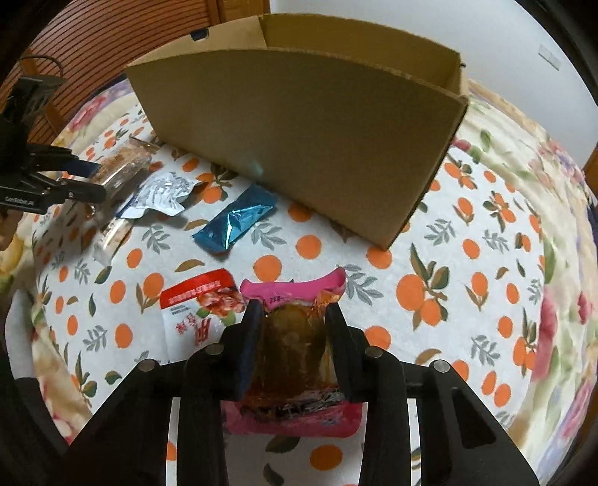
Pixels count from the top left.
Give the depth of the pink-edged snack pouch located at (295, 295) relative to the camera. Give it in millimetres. Around 127 millimetres.
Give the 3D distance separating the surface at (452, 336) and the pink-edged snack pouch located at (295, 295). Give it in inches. Around 4.8 inches.
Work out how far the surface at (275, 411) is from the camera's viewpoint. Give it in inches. The surface at (275, 411) sits about 3.7 inches away.
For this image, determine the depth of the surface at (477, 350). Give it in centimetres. Estimated at 12.2 centimetres.
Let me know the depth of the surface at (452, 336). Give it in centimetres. Maybe 13.1 centimetres.
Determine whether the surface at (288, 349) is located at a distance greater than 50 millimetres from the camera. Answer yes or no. Yes.
